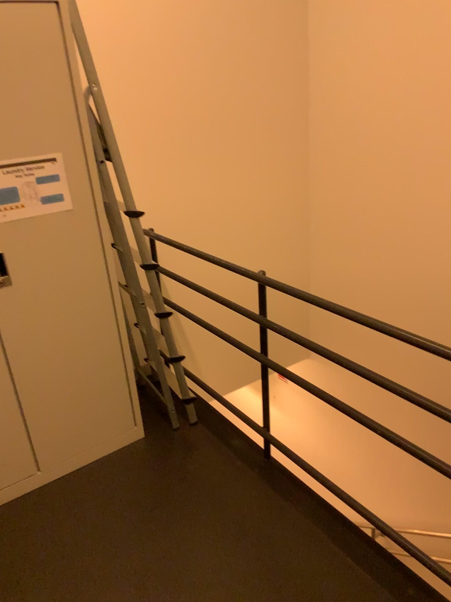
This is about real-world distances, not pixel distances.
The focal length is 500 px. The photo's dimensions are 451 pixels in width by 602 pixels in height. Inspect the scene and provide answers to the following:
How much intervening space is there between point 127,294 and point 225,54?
1415 millimetres

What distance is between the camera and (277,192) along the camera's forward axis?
3.20m

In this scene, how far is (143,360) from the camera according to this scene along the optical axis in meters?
2.51

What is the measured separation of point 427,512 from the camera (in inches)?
126

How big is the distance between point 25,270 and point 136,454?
100cm

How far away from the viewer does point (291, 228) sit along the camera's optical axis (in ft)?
11.1

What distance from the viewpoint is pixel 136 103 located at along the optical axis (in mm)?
2502

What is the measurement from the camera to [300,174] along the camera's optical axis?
3277mm

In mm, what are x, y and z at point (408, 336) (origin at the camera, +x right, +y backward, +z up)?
(515, -1395, -117)

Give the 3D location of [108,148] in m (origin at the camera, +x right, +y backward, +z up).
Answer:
(-0.46, -1.97, 0.58)

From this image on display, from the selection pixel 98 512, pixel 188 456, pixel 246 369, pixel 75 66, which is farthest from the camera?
pixel 246 369

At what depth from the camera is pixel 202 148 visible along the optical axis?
9.17 feet

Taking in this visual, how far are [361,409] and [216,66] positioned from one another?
2187 mm

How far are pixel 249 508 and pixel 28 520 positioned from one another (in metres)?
0.89

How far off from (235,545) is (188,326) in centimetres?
148

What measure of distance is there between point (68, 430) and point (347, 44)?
8.11ft

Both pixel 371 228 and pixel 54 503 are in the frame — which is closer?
pixel 54 503

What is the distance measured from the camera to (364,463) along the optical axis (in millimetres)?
3564

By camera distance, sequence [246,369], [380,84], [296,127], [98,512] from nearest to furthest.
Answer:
[98,512] → [380,84] → [296,127] → [246,369]

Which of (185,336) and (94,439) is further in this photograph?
(185,336)

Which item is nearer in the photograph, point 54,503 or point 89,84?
point 89,84

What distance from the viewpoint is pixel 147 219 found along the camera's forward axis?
2730 mm

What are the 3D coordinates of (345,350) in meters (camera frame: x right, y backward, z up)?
(0.80, -3.32, -0.37)
